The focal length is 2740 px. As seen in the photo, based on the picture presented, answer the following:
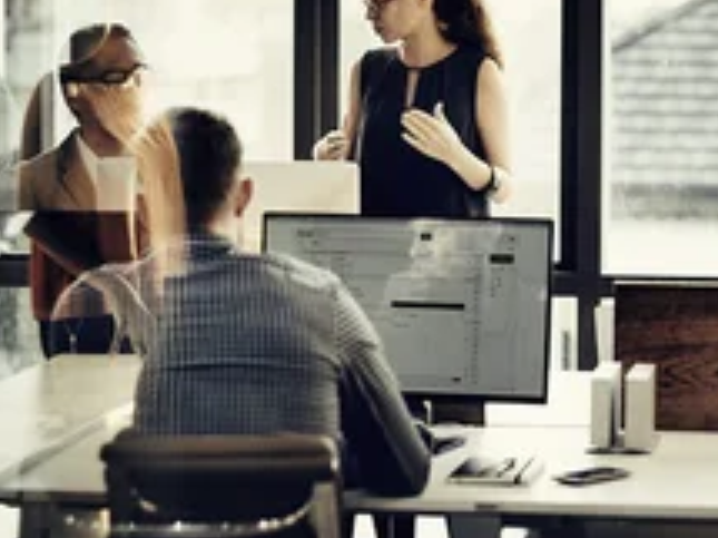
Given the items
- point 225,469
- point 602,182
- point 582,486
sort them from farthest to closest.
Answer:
point 602,182
point 582,486
point 225,469

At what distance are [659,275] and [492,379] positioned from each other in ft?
9.07

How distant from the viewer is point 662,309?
4.98 m

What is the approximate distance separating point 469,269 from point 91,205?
28.8 inches

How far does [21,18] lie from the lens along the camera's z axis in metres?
4.30

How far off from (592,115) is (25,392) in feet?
11.3

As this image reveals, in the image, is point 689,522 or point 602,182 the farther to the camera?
point 602,182

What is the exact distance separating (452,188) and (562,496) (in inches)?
65.8

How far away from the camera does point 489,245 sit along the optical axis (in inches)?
193

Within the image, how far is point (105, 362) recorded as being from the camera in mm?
4386

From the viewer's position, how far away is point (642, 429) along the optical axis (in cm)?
484

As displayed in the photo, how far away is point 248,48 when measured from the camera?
25.1ft

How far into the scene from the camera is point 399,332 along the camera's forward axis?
4.92m

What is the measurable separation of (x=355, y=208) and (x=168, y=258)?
3.41 feet

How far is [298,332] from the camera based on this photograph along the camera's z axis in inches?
166

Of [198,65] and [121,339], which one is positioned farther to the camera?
[198,65]

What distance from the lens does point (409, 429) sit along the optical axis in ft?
14.3

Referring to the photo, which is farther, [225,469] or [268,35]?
[268,35]

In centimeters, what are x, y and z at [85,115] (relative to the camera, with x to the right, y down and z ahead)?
(-45, -25, 458)

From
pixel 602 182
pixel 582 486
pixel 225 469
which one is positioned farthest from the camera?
pixel 602 182

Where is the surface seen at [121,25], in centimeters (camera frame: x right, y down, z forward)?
(-50, -51, 587)

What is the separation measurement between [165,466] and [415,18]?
2321mm

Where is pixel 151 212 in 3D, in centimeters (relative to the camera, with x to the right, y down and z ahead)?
(-33, -9, 443)
